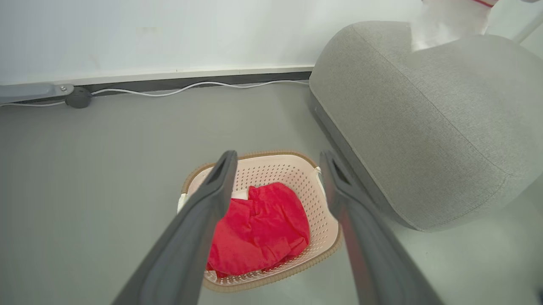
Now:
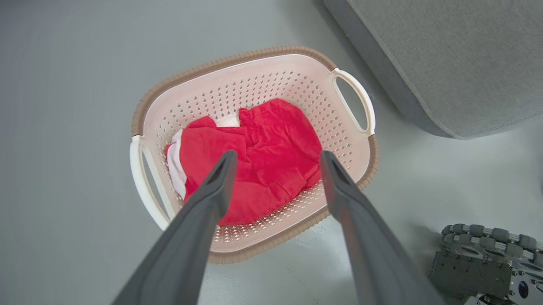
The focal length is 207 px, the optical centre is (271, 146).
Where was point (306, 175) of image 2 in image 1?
[292, 244]
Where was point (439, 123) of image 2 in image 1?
[402, 215]
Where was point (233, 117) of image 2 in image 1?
[244, 192]
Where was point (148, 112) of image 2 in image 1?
[193, 179]
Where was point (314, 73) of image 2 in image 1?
[304, 168]
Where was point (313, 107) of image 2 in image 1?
[304, 192]
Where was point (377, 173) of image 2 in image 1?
hidden
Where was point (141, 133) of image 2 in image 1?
[186, 192]
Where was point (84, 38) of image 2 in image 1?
[156, 126]
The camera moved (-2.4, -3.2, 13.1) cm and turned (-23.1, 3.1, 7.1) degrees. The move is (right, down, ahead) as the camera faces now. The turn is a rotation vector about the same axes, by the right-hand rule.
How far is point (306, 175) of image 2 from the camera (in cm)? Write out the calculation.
Same point in image 1: (292, 244)
Lens distortion: small
With the camera's turn undone = (292, 244) rotated by (23.1, -3.1, -7.1) degrees = (285, 152)
Shift in y = 152 − 175 = -23 px
Pixels from centre = 152 − 146 = 6 px
Depth = (focal length × move down − pixels from centre × move ahead) / shift = (207 × (-3.2) − 6 × 13.1) / (-23) = (-662.4 − 78.6) / (-23) = -741 / (-23) = 32.2 cm
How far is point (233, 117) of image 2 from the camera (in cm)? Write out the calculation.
Same point in image 1: (244, 192)
Lens distortion: small
With the camera's turn undone = (244, 192) rotated by (23.1, -3.1, -7.1) degrees = (233, 111)
Shift in y = 111 − 117 = -6 px, too small to triangulate
Depth ≈ 36.8 cm
